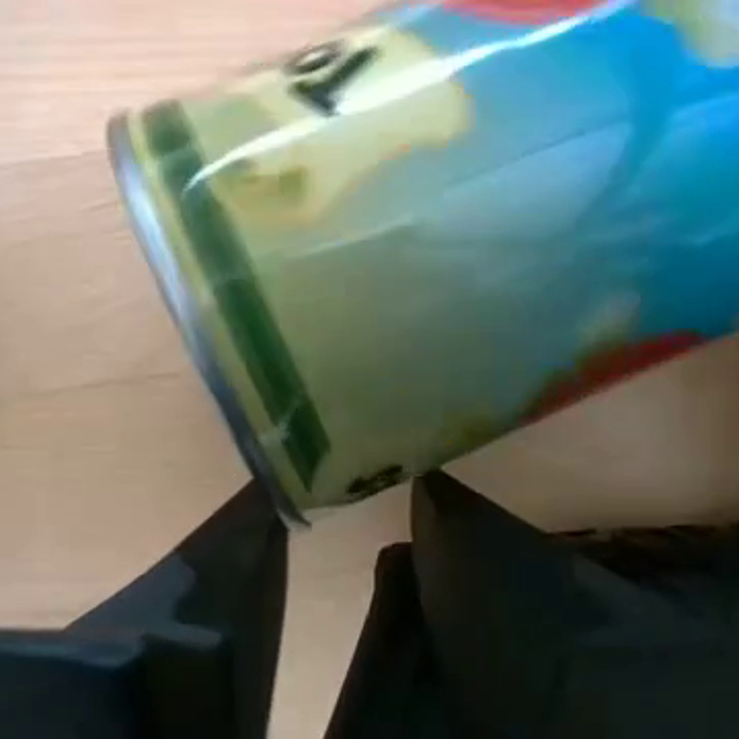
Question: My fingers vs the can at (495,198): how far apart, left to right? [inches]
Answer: right by 0.4 in

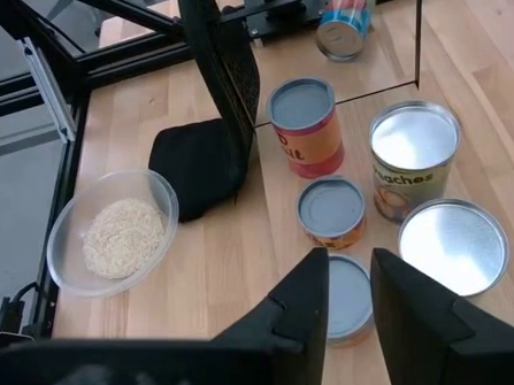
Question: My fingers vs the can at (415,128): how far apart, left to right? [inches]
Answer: right by 2.8 in

